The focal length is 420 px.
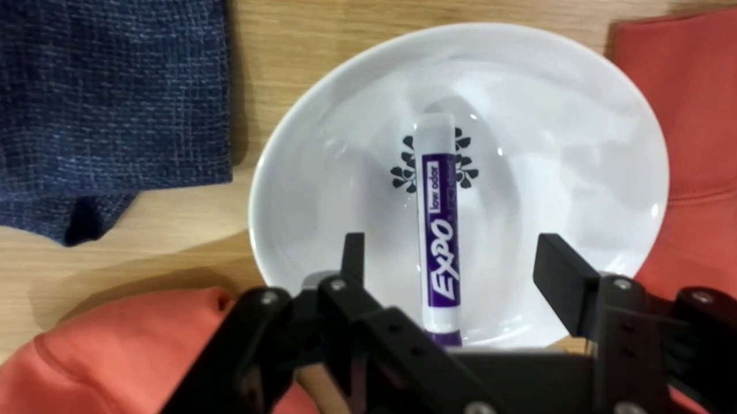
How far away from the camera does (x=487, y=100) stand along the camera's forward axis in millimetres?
176

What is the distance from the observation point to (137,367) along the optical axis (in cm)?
22.8

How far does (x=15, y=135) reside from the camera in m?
0.170

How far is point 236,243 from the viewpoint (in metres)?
0.233

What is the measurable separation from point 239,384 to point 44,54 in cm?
16.2

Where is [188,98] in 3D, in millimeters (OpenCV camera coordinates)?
(-78, -47, 181)

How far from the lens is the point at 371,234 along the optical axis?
0.712 ft

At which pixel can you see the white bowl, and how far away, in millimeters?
(581, 149), 159 millimeters

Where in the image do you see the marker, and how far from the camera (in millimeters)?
(440,230), 177 millimeters

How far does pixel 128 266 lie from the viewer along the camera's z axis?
241 mm

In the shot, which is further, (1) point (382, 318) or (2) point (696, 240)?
(2) point (696, 240)

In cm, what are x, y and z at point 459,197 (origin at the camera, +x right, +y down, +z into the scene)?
(4.5, -0.6, 21.4)

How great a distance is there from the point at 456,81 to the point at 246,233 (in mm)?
135

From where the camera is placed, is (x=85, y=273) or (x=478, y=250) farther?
(x=85, y=273)

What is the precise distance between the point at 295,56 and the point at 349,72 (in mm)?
66

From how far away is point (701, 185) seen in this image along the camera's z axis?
18.9 cm

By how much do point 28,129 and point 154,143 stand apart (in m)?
0.047

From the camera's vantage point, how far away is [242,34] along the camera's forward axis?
17.9 centimetres

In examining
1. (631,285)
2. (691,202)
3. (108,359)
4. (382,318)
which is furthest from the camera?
(108,359)
